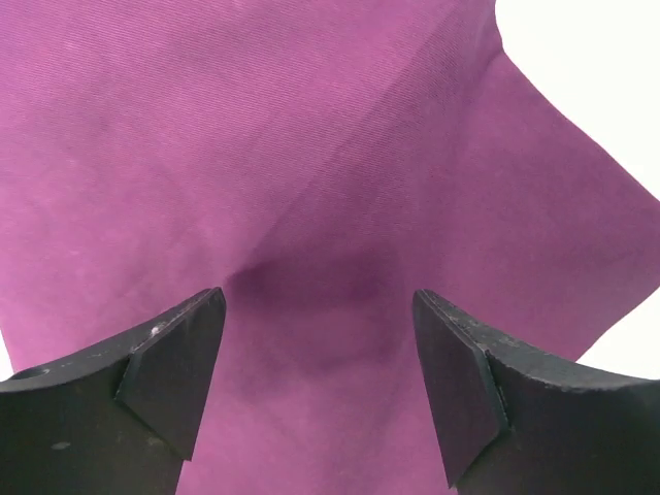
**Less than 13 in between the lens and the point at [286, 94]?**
Yep

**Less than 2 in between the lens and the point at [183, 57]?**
Nope

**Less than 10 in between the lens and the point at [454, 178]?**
Yep

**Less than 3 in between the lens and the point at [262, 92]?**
Nope

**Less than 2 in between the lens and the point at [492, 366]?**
Nope

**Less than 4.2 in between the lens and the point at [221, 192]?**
Nope

